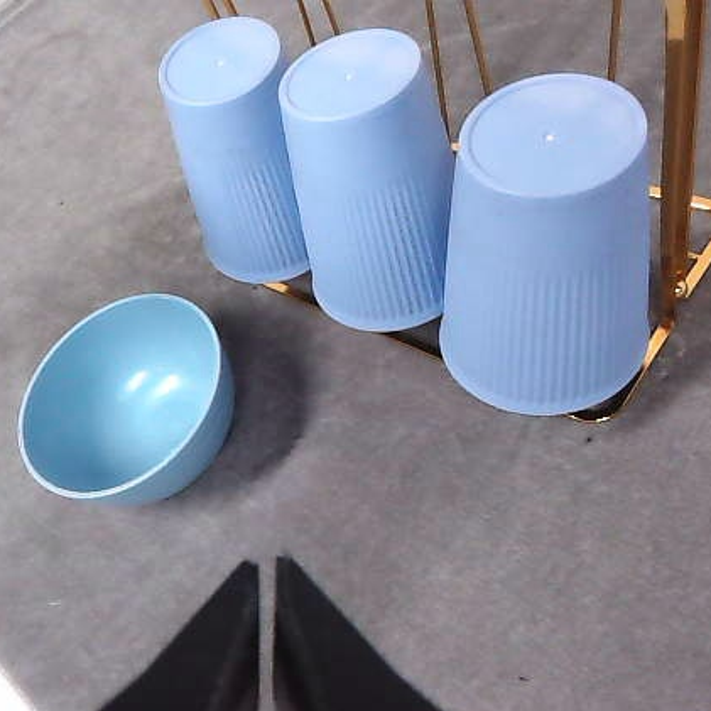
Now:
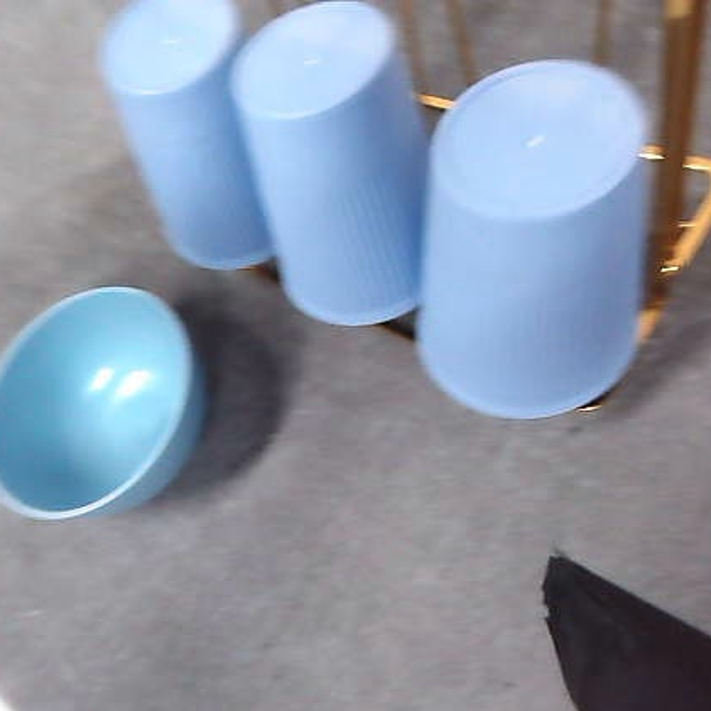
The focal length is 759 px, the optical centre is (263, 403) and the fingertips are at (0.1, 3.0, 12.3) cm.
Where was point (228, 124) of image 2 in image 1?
[269, 139]
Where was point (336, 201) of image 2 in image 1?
[365, 202]
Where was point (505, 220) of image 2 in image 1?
[521, 200]
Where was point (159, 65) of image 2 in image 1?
[209, 80]
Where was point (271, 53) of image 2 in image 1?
[312, 68]
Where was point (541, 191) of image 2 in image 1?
[554, 176]
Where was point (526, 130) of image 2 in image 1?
[542, 128]
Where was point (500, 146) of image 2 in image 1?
[518, 140]
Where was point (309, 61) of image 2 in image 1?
[348, 74]
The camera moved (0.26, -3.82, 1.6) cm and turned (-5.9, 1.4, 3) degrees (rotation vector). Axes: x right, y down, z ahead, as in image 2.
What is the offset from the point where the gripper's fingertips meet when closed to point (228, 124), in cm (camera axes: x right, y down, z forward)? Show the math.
Same point in image 1: (269, 139)
Lens distortion: small
With the camera's turn undone = (269, 139) rotated by (5.9, -1.4, -3) degrees = (234, 48)
Parallax in y = 48 − 124 = -76 px
Pixels from centre = 48 − 403 = -355 px
Depth = (focal length × move down − pixels from centre × move ahead) ÷ parallax = (759 × (-3.82) − (-355) × 1.6) ÷ (-76) = (-2899.38 − (-568)) ÷ (-76) = -2331.38 ÷ (-76) = 30.7 cm
Right of the camera = (x − centre x) × depth ÷ focal length = (228 − 263) × 30.7 ÷ 759 = -1.4 cm
Down from the camera = (y − centre y) × depth ÷ focal length = (124 − 403) × 30.7 ÷ 759 = -11.3 cm
Offset = (right, down, depth) − fingertips = (-1.4, -11.3, 30.7) − (0.1, 3.0, 12.3) = (-1.5, -14.3, 18.4) cm
Between the fingers? no
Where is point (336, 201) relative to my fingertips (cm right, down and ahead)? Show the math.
Same point in image 1: (365, 202)
Lens distortion: small
With the camera's turn undone = (365, 202) rotated by (5.9, -1.4, -3) degrees = (336, 112)
Parallax in y = 112 − 201 = -89 px
Pixels from centre = 112 − 403 = -291 px
Depth = (focal length × move down − pixels from centre × move ahead) ÷ parallax = (759 × (-3.82) − (-291) × 1.6) ÷ (-89) = (-2899.38 − (-465.6)) ÷ (-89) = -2433.78 ÷ (-89) = 27.3 cm
Right of the camera = (x − centre x) × depth ÷ focal length = (336 − 263) × 27.3 ÷ 759 = 2.6 cm
Down from the camera = (y − centre y) × depth ÷ focal length = (201 − 403) × 27.3 ÷ 759 = -7.3 cm
Offset = (right, down, depth) − fingertips = (2.6, -7.3, 27.3) − (0.1, 3.0, 12.3) = (2.5, -10.3, 15.0) cm
Between the fingers? no
